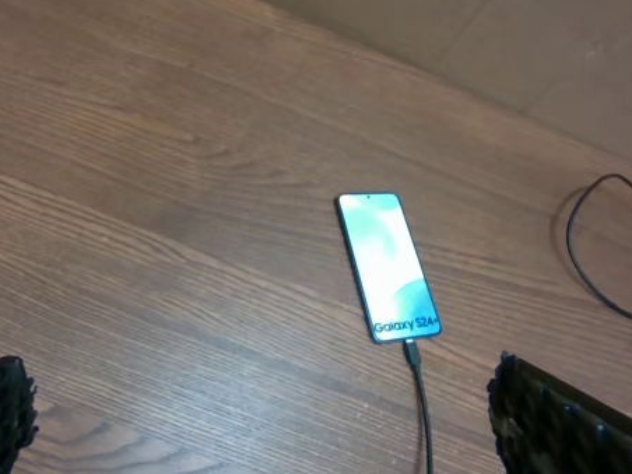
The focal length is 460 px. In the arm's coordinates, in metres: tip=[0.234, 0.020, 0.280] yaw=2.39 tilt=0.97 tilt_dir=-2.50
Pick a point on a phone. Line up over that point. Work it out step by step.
Phone: pixel (393, 285)
Going straight down, the gripper lands at: (146, 440)
Error right in the image ≈ 0.223 m
Error up in the image ≈ 0.144 m
Image right, in the arm's axes = (cos(yaw), sin(yaw)) = (cos(2.39), sin(2.39)) = (-0.731, 0.683)
Image up, in the arm's axes = (-sin(yaw), cos(yaw)) = (-0.683, -0.731)
Move = error right * image right + error up * image up = 0.223 * (-0.731, 0.683) + 0.144 * (-0.683, -0.731) = (-0.261, 0.047) m
New position = tip + move = (0.234, 0.020) + (-0.261, 0.047) = (-0.027, 0.067) m
Length of the move = sqrt((-0.261)^2 + 0.047^2) = 0.265 m
Lined up before moving (within 0.02 m)? 0.265 >= 0.02, so no
